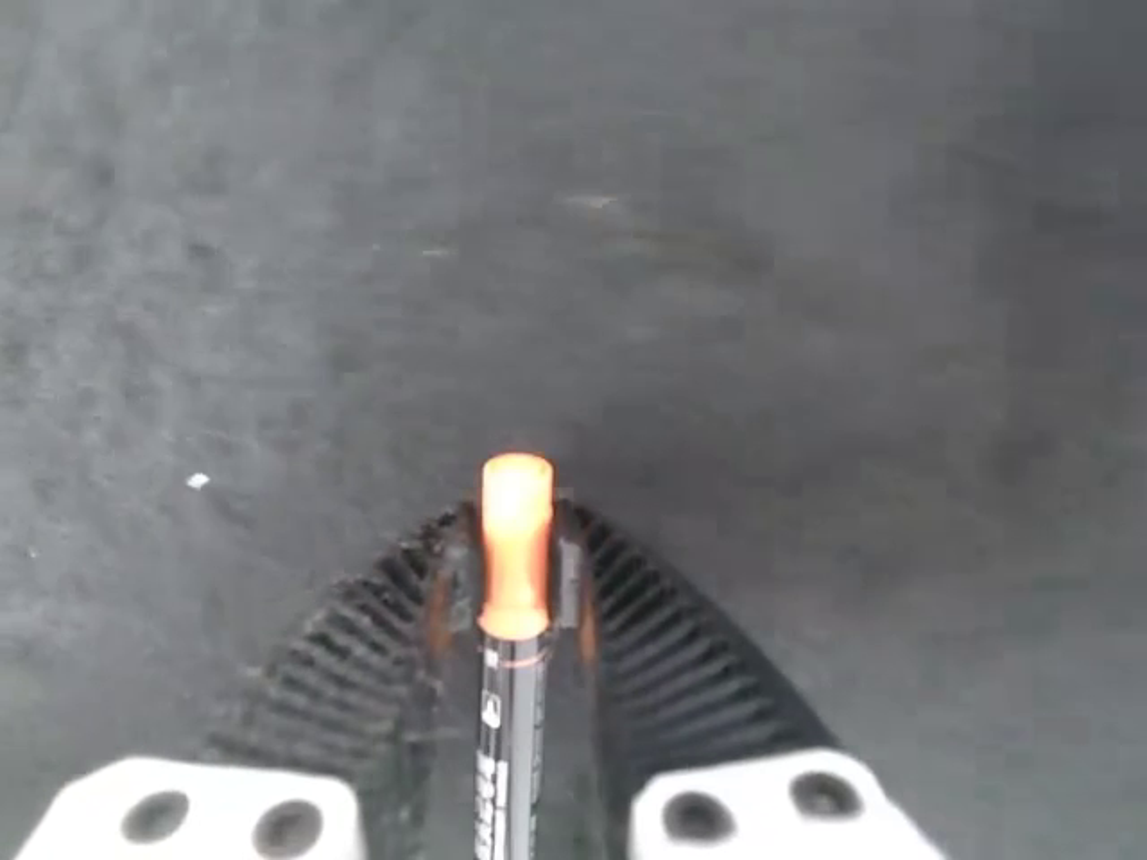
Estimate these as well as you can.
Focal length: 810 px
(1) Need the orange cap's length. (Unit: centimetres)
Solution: around 3.0 cm
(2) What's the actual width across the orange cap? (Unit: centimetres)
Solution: around 1.0 cm
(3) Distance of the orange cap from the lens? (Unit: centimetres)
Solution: around 12.4 cm
